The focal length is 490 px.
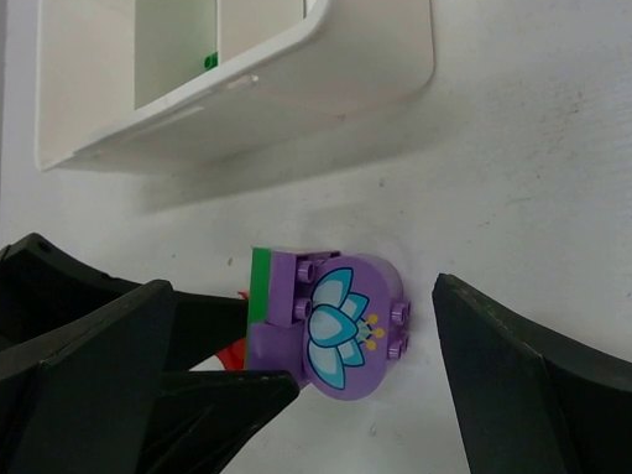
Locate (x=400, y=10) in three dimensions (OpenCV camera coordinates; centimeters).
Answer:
(3.4, -9.1, 19.4)

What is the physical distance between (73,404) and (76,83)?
319mm

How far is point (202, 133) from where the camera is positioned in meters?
0.262

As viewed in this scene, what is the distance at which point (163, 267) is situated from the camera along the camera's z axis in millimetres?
384

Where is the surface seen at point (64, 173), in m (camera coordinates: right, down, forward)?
(-0.274, -0.069, 0.530)

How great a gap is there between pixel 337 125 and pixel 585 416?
8.73 inches

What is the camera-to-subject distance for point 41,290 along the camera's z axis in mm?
220

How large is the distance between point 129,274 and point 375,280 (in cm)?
28.3

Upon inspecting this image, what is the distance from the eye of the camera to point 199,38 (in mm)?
326

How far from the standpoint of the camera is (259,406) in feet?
0.658

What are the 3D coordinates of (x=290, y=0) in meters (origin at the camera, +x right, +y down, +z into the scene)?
(-0.014, -0.132, 0.268)

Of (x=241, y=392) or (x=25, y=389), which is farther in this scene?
(x=241, y=392)

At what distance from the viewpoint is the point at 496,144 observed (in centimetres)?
20.7

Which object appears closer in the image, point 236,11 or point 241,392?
point 241,392

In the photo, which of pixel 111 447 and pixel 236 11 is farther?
pixel 236 11

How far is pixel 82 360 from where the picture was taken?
9.4cm

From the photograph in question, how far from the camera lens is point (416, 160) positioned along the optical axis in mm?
234

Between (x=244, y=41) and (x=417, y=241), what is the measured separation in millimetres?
129

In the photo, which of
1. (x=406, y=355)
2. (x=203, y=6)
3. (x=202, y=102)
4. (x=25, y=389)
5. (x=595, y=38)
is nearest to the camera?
(x=25, y=389)

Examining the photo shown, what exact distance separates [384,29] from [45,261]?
175 mm

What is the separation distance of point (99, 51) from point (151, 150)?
128mm

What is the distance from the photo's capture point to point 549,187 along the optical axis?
0.192 meters

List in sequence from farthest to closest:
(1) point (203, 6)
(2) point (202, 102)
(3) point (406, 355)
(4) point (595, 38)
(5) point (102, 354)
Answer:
(1) point (203, 6) > (3) point (406, 355) > (2) point (202, 102) > (4) point (595, 38) > (5) point (102, 354)
